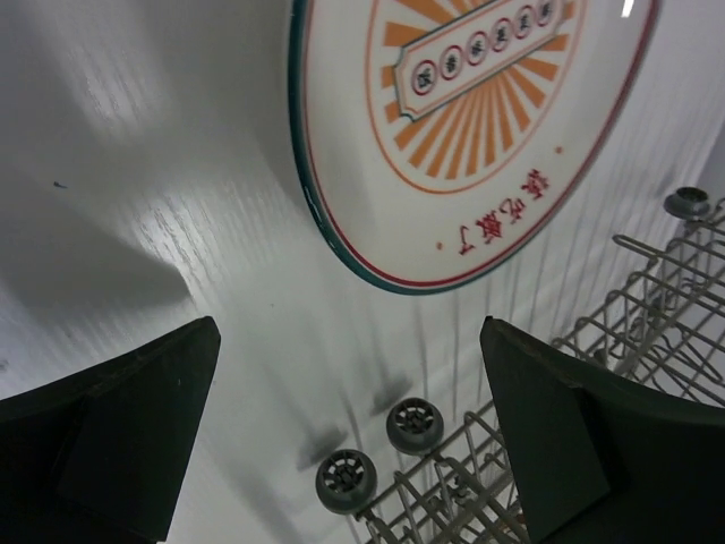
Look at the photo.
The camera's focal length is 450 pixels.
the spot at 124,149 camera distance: 12.1 cm
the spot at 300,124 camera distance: 12.5 cm
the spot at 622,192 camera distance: 35.6 cm
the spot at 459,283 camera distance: 22.1 cm
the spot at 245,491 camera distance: 23.4 cm
